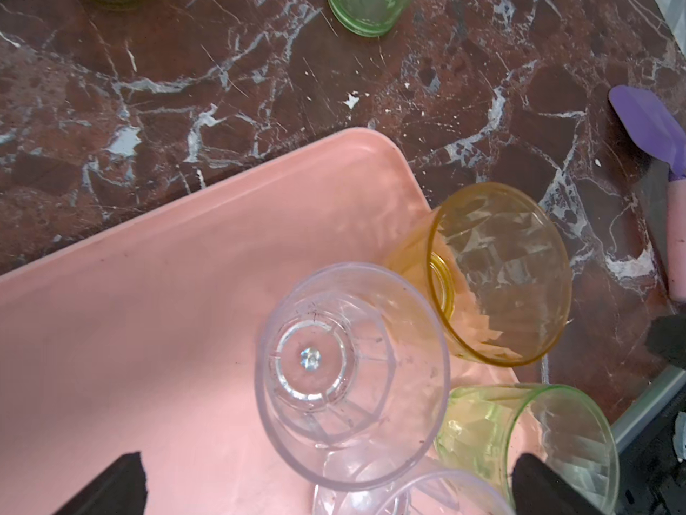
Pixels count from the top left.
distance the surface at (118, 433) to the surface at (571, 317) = 33 centimeters
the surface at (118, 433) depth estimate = 19 centimeters
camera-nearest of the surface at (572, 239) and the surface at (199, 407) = the surface at (199, 407)
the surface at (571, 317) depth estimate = 31 centimeters
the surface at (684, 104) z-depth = 41 centimeters
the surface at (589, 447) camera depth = 20 centimeters
